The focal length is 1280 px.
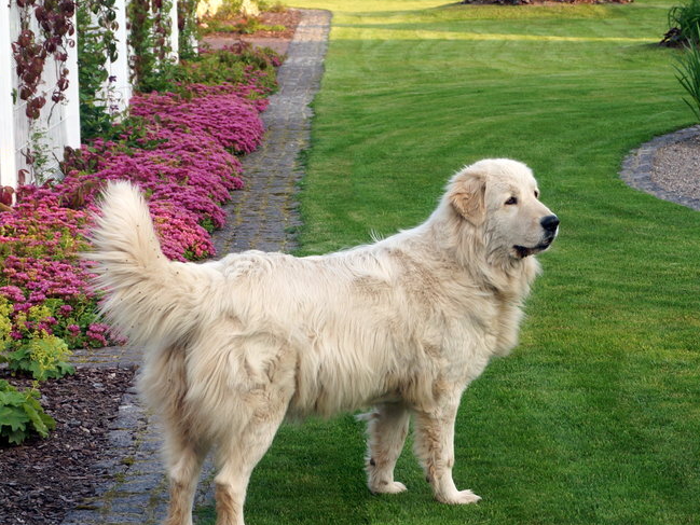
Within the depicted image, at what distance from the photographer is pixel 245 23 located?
1027 inches

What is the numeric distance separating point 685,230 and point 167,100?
7309 millimetres

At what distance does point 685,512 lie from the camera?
17.6 ft

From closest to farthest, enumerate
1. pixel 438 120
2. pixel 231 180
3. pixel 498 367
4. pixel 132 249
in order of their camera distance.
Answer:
pixel 132 249 < pixel 498 367 < pixel 231 180 < pixel 438 120

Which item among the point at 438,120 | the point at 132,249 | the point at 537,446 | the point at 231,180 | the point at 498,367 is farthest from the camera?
the point at 438,120

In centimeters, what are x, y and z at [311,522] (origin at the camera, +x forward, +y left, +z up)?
(545, 17, -111)

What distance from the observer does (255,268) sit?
5.19 m

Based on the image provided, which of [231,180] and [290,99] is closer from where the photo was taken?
[231,180]

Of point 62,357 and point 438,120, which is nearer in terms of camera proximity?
point 62,357

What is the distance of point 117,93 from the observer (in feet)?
47.7

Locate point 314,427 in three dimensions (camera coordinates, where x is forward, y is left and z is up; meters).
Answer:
(6.77, 0.19, -0.87)

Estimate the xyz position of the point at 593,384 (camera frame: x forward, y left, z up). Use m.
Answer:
(7.12, -1.35, -0.68)

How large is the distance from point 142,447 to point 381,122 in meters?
10.7

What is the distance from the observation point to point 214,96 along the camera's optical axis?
16861mm

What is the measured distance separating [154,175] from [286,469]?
5.89 metres

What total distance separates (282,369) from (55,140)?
745 centimetres

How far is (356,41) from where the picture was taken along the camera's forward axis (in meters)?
25.0

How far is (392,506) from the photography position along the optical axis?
562 centimetres

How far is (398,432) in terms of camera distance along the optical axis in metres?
5.78

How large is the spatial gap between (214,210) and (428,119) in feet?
20.5

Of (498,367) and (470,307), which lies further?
(498,367)

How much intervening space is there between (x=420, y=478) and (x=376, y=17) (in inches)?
935

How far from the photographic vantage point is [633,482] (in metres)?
5.72
